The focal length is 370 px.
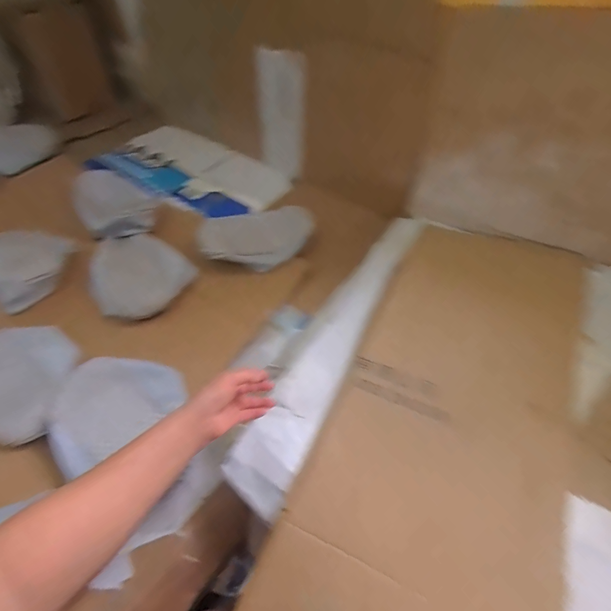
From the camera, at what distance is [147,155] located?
4.611 ft

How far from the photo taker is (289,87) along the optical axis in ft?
3.830

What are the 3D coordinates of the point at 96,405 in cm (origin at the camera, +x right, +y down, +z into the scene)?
(-41.7, 20.0, 73.6)

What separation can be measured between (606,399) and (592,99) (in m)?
0.511

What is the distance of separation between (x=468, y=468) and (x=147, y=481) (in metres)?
0.432

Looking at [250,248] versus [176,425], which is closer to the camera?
[176,425]

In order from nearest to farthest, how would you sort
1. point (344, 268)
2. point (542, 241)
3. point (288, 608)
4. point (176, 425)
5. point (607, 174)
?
point (176, 425) → point (288, 608) → point (607, 174) → point (542, 241) → point (344, 268)

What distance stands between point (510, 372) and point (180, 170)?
1.243 metres

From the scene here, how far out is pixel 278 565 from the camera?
516 mm

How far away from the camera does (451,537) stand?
1.661ft

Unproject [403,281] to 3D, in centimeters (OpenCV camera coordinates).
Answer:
(21.1, -5.2, 79.4)

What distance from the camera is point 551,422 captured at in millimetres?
576

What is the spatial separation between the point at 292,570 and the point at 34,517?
13.41 inches

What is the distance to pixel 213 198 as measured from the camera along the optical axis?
4.198 feet

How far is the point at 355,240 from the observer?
1.015 metres

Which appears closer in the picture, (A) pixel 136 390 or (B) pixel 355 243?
(A) pixel 136 390

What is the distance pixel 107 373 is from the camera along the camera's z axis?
73.0 centimetres

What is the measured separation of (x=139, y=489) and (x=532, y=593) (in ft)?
1.577

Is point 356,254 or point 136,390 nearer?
point 136,390

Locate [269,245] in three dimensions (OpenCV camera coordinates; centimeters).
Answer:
(-9.2, -15.5, 95.1)

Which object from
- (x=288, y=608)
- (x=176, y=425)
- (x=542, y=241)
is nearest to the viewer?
(x=176, y=425)

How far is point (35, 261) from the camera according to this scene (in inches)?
34.16

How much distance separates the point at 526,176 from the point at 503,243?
14.3cm
